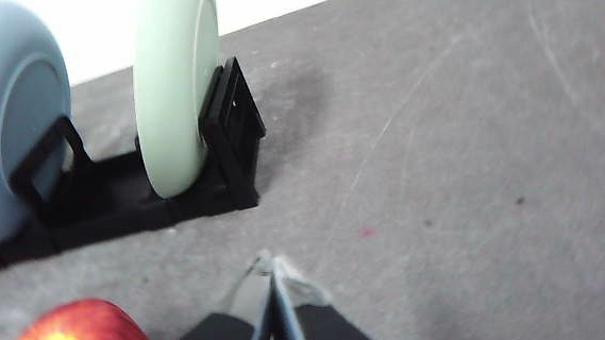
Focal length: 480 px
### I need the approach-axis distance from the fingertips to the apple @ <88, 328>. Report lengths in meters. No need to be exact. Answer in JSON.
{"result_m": 0.07}

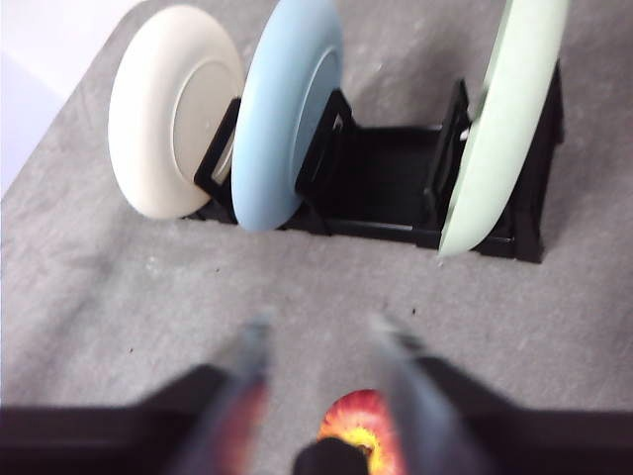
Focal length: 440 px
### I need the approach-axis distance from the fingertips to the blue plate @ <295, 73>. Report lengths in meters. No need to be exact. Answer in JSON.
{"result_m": 0.19}

